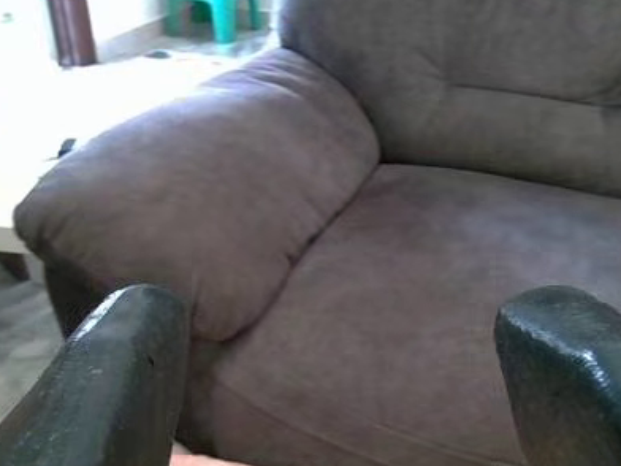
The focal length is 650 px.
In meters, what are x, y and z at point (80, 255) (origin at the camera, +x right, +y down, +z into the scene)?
(-0.222, 0.022, 0.612)

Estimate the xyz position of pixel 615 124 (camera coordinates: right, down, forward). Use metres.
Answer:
(0.413, -0.147, 0.886)

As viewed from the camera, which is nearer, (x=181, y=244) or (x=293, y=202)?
(x=181, y=244)

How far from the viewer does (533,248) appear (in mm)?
739

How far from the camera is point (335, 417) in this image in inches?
23.77

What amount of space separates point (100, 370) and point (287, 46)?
1.015m

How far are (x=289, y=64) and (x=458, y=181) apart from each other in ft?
1.007

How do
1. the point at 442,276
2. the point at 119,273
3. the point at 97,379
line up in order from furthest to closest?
the point at 442,276
the point at 119,273
the point at 97,379

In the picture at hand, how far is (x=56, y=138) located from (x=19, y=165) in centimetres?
11.9

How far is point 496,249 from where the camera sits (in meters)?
0.733

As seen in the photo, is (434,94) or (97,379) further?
(434,94)

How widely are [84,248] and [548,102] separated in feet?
2.119

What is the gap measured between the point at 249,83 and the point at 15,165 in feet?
1.548

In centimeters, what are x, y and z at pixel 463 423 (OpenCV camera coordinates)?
(13.8, 17.3, 57.3)

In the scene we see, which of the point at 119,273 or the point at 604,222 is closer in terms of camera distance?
the point at 119,273

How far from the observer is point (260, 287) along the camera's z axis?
2.136 feet

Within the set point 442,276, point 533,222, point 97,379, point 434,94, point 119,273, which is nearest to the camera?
point 97,379

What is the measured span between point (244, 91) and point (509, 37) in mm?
370

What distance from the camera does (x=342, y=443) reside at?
0.604m

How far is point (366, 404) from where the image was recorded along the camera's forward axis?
597 mm

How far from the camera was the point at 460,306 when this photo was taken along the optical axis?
0.648 meters

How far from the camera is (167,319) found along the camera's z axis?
9.2 centimetres

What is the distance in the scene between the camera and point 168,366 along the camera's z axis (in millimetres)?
90
